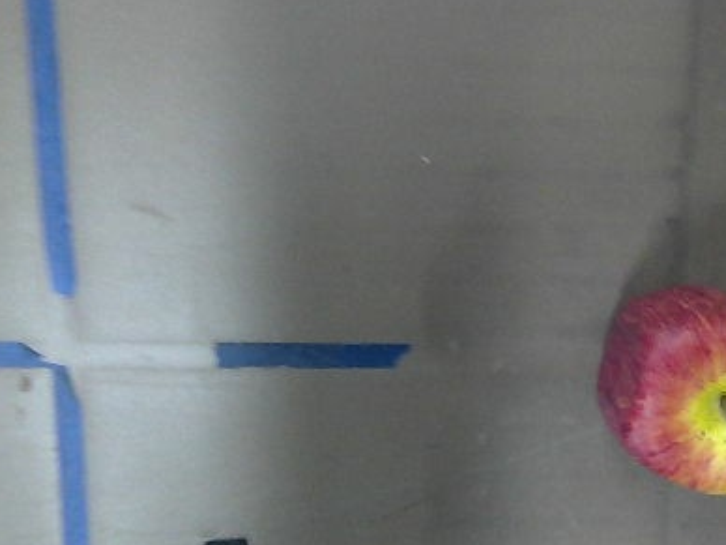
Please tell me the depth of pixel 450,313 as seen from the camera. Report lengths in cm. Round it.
33 cm
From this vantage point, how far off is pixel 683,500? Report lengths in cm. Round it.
35 cm
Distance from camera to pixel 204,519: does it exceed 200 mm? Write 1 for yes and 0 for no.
1
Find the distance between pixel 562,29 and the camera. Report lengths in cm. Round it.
31 cm
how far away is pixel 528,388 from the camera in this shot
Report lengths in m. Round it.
0.34 m
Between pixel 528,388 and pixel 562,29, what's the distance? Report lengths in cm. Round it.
14 cm
